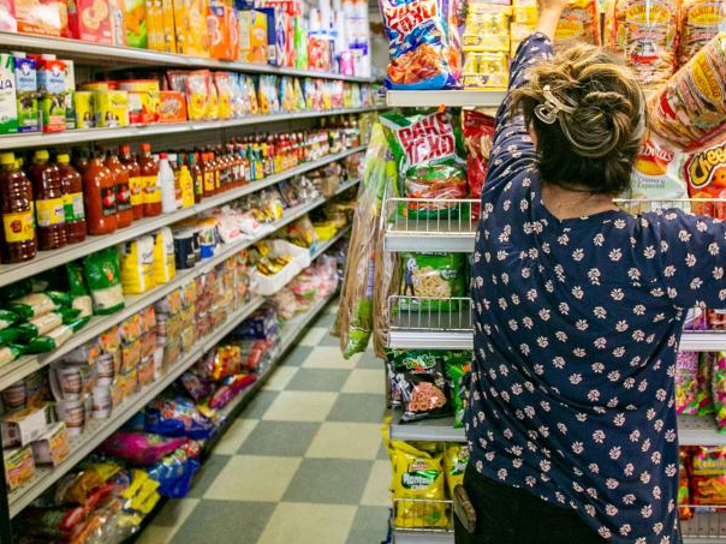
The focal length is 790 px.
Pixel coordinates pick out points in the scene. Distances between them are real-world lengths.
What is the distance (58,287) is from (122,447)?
96cm

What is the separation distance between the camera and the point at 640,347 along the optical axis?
60.5 inches

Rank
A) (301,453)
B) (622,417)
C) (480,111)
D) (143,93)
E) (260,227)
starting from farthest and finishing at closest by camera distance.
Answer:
(260,227), (301,453), (143,93), (480,111), (622,417)

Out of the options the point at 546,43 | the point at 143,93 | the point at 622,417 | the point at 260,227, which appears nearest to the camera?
the point at 622,417

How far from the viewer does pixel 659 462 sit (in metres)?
1.66

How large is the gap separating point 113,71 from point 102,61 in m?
0.44

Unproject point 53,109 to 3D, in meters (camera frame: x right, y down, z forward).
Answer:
(-1.10, -0.57, 2.72)

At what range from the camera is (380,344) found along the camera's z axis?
2.42 m

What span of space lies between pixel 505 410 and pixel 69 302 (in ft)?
6.14

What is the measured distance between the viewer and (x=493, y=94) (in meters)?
2.14

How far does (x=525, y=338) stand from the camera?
1.60 meters

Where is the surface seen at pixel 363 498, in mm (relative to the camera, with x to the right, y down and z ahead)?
(0, 1097, 3841)

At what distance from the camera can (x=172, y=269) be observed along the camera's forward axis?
387cm

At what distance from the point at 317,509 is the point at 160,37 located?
2.34 meters

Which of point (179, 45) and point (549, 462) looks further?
point (179, 45)

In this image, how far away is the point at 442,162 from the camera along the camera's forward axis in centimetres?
231

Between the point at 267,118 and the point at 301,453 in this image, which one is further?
the point at 267,118

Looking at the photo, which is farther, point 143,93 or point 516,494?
point 143,93

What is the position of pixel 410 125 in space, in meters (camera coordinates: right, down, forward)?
(0.14, -0.44, 2.33)

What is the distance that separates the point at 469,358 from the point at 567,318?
850 mm

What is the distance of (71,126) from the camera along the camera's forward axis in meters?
2.88

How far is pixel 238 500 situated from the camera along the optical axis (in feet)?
12.6

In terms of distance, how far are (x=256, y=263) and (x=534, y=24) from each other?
3584 mm
